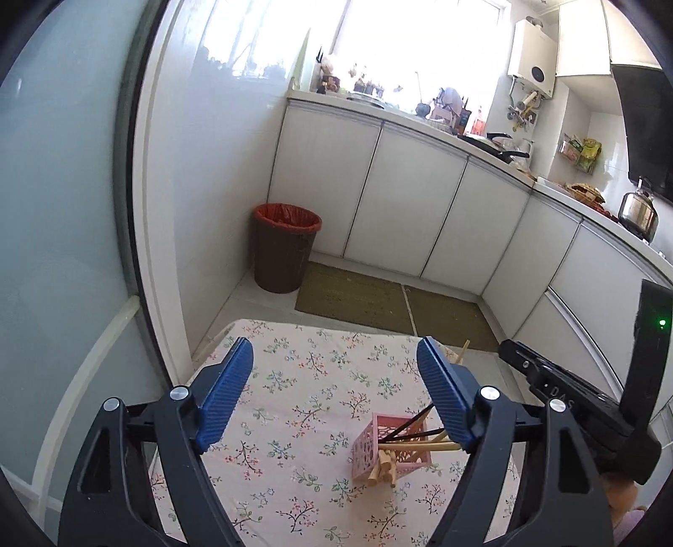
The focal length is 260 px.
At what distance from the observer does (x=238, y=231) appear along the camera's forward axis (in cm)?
85.4

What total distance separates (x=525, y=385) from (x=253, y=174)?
4.483 feet

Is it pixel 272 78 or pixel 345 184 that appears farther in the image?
pixel 345 184

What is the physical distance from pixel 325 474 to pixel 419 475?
0.152m

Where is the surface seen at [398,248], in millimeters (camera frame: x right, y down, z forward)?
(292, -128, 1196)

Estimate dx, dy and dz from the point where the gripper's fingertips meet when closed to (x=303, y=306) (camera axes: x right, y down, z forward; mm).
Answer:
(-128, 87, 872)

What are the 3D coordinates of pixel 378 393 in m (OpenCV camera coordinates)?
(0.077, 0.216, 0.436)

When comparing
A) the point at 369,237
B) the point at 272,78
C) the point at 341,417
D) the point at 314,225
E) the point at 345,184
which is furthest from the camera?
the point at 369,237

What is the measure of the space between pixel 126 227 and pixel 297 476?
1.211 ft

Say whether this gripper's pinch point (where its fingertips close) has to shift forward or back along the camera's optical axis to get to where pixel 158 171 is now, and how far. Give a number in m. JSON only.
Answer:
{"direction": "forward", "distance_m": 0.072}

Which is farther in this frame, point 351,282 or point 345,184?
point 351,282

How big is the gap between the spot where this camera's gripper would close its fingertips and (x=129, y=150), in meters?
0.232

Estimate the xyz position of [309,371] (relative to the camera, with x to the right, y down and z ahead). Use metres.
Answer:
(-0.049, 0.173, 0.444)

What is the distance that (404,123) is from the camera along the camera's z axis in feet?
2.916

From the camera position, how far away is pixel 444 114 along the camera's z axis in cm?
124.4

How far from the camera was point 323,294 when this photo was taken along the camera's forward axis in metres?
1.098

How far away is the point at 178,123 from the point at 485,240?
4.250ft

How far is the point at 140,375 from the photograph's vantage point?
25.5 centimetres

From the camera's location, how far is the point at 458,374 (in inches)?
3.59

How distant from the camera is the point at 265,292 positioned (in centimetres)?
101.8

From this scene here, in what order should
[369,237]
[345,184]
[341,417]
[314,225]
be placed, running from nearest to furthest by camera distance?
1. [341,417]
2. [314,225]
3. [345,184]
4. [369,237]

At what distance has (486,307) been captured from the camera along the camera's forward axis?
1.255 meters

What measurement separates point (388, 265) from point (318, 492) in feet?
3.559

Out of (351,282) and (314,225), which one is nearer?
(314,225)

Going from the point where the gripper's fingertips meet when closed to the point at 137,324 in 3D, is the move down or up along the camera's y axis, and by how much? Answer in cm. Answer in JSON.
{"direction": "down", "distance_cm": 2.5}

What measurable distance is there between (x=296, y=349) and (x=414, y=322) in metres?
0.744

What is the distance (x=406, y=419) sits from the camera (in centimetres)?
29.8
